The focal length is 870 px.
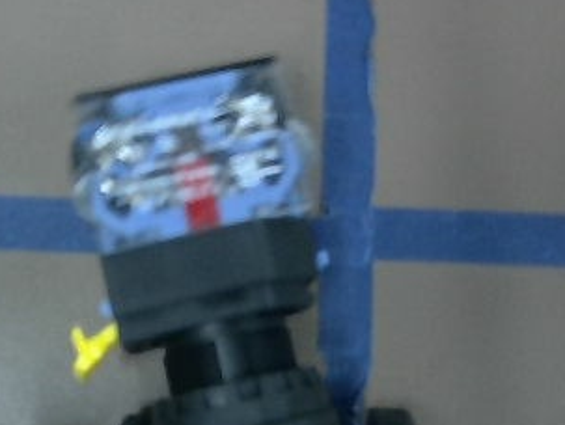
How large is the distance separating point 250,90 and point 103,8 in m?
0.045

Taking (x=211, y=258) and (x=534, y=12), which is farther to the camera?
(x=534, y=12)

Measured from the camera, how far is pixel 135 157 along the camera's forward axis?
0.130 meters

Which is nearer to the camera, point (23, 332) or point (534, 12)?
point (23, 332)

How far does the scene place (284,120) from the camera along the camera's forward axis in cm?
13.5

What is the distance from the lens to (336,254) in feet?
0.526

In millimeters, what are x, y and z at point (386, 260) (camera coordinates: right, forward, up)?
(19, 161, -9)

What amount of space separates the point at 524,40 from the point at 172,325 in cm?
9.1

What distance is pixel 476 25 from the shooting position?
17.1 centimetres

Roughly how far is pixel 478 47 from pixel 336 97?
0.095ft

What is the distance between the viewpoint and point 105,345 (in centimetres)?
12.9

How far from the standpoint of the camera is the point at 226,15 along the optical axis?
0.165 metres

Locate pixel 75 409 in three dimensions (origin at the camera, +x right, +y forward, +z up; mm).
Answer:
(-36, 150, -35)

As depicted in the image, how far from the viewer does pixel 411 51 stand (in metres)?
0.169

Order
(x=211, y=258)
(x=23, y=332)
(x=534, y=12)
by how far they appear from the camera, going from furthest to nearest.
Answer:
(x=534, y=12)
(x=23, y=332)
(x=211, y=258)

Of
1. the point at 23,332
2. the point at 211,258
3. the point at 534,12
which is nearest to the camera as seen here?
the point at 211,258

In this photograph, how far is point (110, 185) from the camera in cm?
12.8

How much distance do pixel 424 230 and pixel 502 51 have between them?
0.038 metres

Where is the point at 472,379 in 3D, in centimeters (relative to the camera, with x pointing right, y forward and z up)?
(3.4, 15.9, -3.0)

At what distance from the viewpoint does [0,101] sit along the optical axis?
157mm

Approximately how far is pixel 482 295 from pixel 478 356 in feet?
0.037
